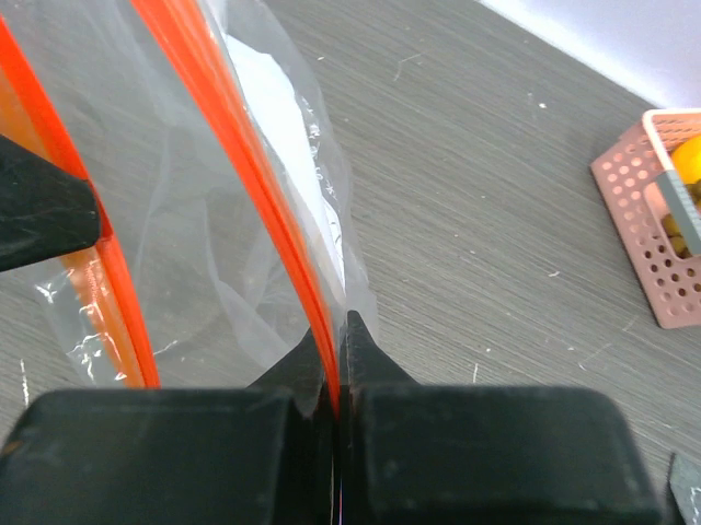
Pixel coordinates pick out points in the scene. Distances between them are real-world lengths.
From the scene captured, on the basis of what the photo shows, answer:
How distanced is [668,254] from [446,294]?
22.2 cm

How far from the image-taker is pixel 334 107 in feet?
1.369

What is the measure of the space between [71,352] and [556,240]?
17.07 inches

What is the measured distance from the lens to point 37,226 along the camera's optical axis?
0.082 meters

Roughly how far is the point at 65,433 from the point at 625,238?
521mm

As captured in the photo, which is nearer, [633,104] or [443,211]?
[443,211]

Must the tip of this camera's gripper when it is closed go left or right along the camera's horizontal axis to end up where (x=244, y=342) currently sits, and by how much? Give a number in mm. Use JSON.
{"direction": "left", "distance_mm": 74}

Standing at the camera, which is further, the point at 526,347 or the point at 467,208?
the point at 467,208

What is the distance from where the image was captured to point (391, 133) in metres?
0.424

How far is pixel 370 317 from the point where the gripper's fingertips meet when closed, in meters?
0.204

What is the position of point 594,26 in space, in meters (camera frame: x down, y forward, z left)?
(-0.299, 0.528, -0.310)

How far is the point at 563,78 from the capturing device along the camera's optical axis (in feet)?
1.700

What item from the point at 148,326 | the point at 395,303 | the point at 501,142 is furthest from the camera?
the point at 501,142

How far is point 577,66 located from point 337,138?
350mm

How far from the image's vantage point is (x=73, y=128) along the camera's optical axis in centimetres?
35.8

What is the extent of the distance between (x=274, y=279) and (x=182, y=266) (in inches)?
2.87

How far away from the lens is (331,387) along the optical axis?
8.5cm

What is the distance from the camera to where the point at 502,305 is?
0.390 meters

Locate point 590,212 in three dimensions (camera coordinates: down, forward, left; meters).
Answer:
(-0.058, 0.456, -0.263)

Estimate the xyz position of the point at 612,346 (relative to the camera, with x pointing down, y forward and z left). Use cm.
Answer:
(7.5, 40.6, -25.6)

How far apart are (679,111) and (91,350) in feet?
1.830

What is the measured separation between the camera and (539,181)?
45.2 centimetres

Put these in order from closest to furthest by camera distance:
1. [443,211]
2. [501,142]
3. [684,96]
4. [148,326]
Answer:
[148,326]
[443,211]
[501,142]
[684,96]

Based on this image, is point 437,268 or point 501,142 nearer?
point 437,268

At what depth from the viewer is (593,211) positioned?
457 mm

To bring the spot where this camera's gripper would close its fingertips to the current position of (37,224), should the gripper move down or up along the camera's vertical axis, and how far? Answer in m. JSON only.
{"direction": "up", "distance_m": 0.026}

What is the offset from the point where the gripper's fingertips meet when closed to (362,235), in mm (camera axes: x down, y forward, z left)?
(-46, 228, -17)
